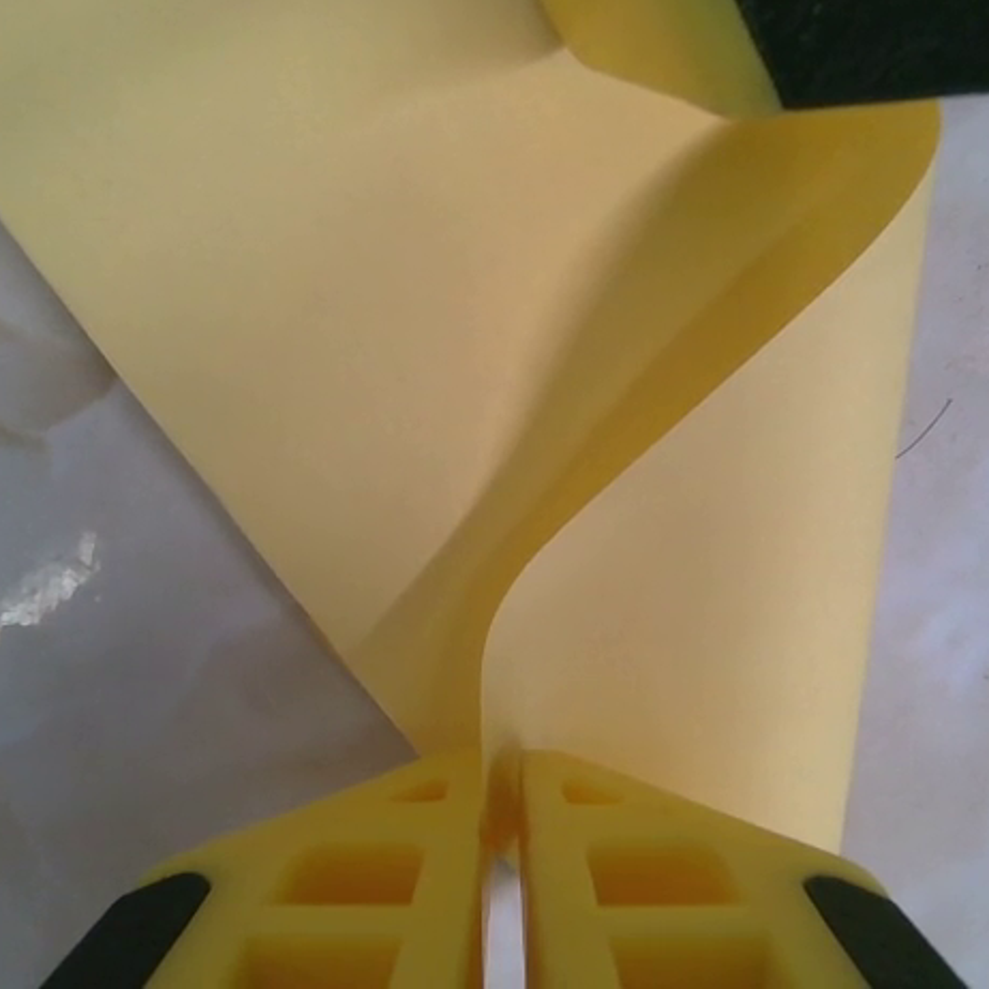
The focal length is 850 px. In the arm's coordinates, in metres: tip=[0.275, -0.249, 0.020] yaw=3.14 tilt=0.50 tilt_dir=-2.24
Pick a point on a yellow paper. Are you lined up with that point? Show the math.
Yellow paper: at (437, 283)
Going straight down, the gripper lands at: (487, 763)
Offset right in the picture ~ -0.007 m
Offset up in the picture ~ 0.056 m
Picture right, in the arm's axes = (cos(yaw), sin(yaw)) = (cos(3.14), sin(3.14)) = (-1.000, 0.002)
Picture up, in the arm's axes = (-sin(yaw), cos(yaw)) = (-0.002, -1.000)
Move = offset right * picture right + offset up * picture up = -0.007 * (-1.000, 0.002) + 0.056 * (-0.002, -1.000) = (0.007, -0.056) m
Goal = tip + move = (0.275, -0.249) + (0.007, -0.056) = (0.282, -0.305) m
Distance to move = sqrt(0.007**2 + (-0.056)**2) = 0.056 m
Lined up (within 0.02 m)? 0.056 >= 0.02, so no
